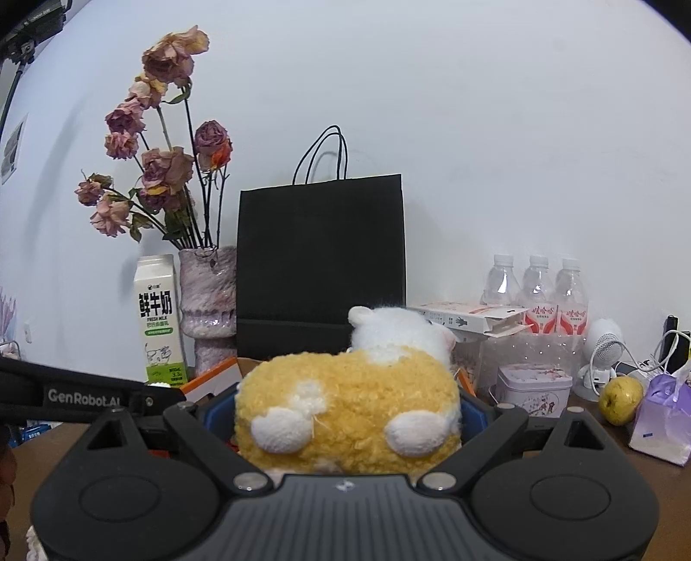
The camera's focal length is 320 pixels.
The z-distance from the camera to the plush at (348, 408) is 3.8 inches.
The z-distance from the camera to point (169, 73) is 10.3 inches.
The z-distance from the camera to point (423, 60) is 17.4 inches.
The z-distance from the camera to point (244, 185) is 22.0 inches.
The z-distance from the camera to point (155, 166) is 14.0 inches.
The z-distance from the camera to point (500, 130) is 17.2 inches.
